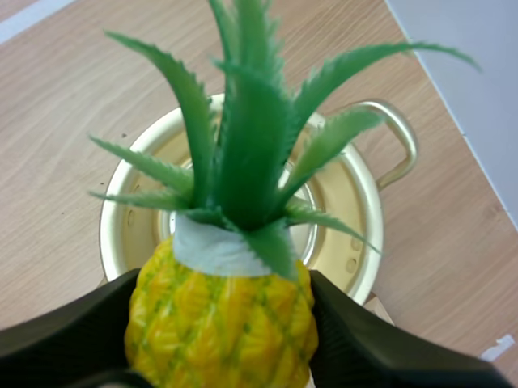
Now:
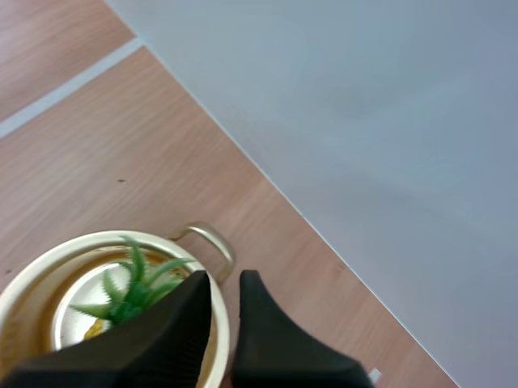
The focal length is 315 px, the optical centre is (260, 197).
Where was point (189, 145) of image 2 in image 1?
[341, 17]
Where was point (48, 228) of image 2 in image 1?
[167, 93]
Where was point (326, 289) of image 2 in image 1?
[472, 231]
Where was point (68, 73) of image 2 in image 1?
out of view
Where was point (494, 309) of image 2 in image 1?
out of view
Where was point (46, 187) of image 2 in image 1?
[168, 42]
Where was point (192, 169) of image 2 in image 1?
[340, 49]
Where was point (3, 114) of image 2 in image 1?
out of view
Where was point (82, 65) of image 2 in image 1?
out of view
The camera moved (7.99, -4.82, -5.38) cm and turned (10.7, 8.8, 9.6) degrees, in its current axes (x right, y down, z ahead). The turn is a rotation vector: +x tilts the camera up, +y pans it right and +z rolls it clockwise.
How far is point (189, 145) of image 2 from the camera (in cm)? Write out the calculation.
In image 1: (341, 17)
Lens distortion: small
Without the rotation = (341, 17) rotated by (-10.7, -8.8, -9.6) degrees = (263, 85)
Shift in x = 263 - 189 = 74 px
Pixels from centre = 263 - 260 = 3 px
Depth = (focal length * move right - pixels from centre * move ahead) / shift = (315 * 7.99 - 3 * (-5.38)) / 74 = (2516.85 - (-16.14)) / 74 = 2532.99 / 74 = 34.2 cm
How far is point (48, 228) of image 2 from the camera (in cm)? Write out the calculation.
In image 1: (167, 93)
Lens distortion: small
Without the rotation = (167, 93) rotated by (-10.7, -8.8, -9.6) degrees = (105, 172)
Shift in x = 105 - 48 = 57 px
Pixels from centre = 105 - 260 = -155 px
Depth = (focal length * move right - pixels from centre * move ahead) / shift = (315 * 7.99 - (-155) * (-5.38)) / 57 = (2516.85 - 833.9) / 57 = 1682.95 / 57 = 29.5 cm
